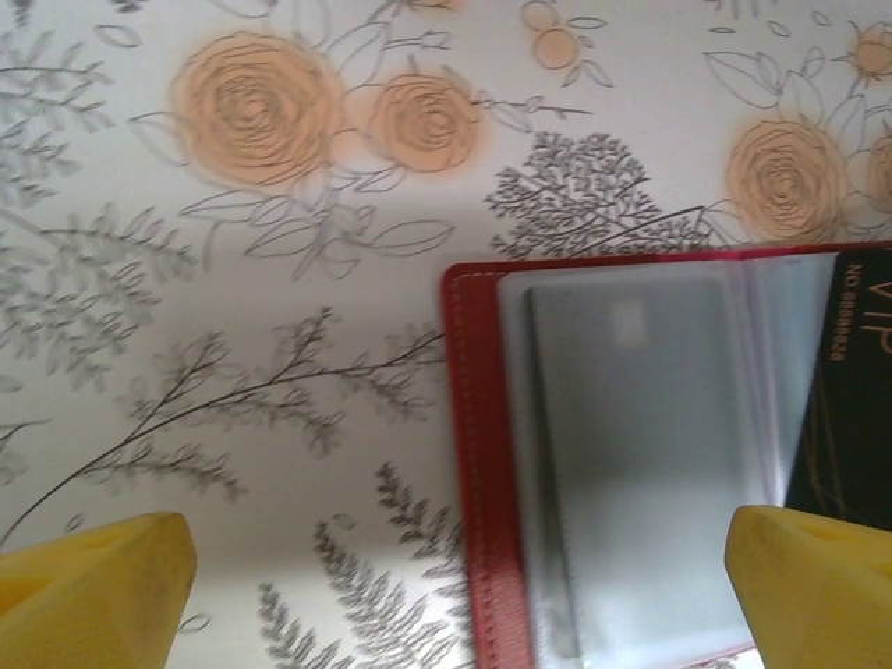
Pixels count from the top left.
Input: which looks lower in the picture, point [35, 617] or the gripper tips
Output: point [35, 617]
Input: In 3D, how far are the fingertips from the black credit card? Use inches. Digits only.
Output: 4.3
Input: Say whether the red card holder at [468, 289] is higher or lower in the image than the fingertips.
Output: higher
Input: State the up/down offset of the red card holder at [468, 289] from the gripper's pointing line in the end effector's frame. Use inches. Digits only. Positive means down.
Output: -0.9
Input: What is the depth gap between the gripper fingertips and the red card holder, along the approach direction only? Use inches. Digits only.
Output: 2.3
